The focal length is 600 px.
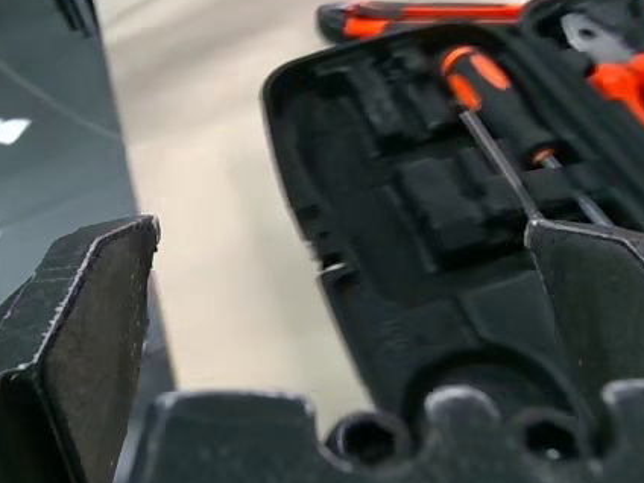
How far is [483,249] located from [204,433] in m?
0.221

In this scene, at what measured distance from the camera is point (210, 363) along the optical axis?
24.7 cm

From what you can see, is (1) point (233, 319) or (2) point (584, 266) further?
(1) point (233, 319)

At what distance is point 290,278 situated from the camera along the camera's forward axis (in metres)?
0.269

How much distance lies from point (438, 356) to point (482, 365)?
0.053ft

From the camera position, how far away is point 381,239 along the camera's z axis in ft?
0.886

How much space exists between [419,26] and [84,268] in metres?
0.303

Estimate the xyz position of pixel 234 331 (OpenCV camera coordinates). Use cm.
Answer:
(-3.7, 3.8, 25.5)

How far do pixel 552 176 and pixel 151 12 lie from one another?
0.996 feet

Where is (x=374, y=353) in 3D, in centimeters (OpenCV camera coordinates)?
(1.9, 4.0, 22.0)

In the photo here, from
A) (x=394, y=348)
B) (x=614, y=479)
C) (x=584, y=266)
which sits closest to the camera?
(x=614, y=479)

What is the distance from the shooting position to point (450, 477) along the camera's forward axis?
0.151 ft

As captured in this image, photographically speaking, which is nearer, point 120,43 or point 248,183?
point 248,183

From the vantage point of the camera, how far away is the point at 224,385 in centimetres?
24.1

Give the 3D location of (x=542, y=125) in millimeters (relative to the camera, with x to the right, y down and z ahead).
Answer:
(106, -56, 290)

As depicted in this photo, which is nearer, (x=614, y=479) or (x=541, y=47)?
(x=614, y=479)

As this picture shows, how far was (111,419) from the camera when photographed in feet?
0.241

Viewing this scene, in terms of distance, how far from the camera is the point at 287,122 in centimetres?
31.1

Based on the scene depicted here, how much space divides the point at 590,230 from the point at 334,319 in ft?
0.494

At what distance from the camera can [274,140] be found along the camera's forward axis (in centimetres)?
29.2

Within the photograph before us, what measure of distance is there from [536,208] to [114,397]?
221 mm

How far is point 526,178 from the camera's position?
26.6 centimetres

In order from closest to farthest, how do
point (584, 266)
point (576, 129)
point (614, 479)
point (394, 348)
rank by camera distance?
point (614, 479) → point (584, 266) → point (394, 348) → point (576, 129)
